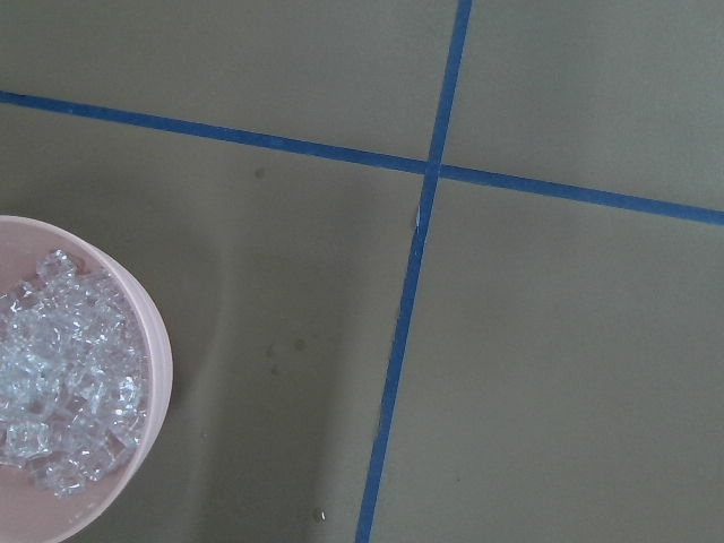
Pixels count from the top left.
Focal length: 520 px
Query: How far is the spot at <559, 294> from where the picture was taken? Reply in plain English.
Result: 38.4 cm from the camera.
Query: how far away is the spot at <387, 154> from the camera in this shot
Reply in plain English.
Result: About 39.7 cm from the camera.
Query: how far away is the spot at <304, 98> from the spot at <67, 222>
Reply in plain English.
Result: 21.1 cm
Query: Give an estimate of the distance between the spot at <553, 218> and the spot at <559, 294>. Reply in plain English.
Result: Around 5.6 cm, point to point.
Query: What's the camera depth reading for the spot at <471, 95>? Reply in plain English.
Result: Looks like 39.4 cm.
Query: Judging from the image, how far is the spot at <376, 192> from the spot at <471, 95>? Reply in plain English.
Result: roughly 10.2 cm
Query: i need the depth for the spot at <67, 222>
Reply in plain English.
Result: Maybe 41.2 cm.
Query: How far does the spot at <553, 218> lie from the point of view of this shot? Reply in plain English.
Result: About 38.6 cm.
